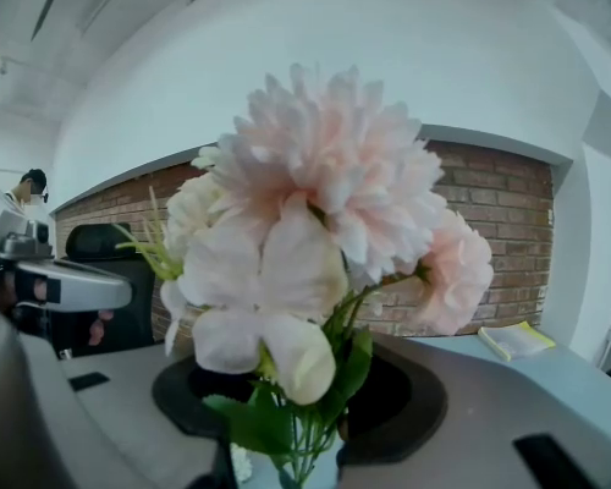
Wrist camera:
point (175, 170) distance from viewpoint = 74.7 centimetres
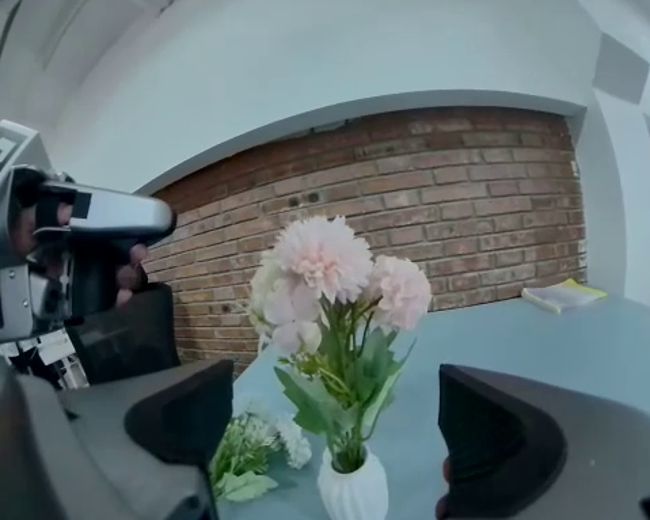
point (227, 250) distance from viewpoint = 78.1 centimetres
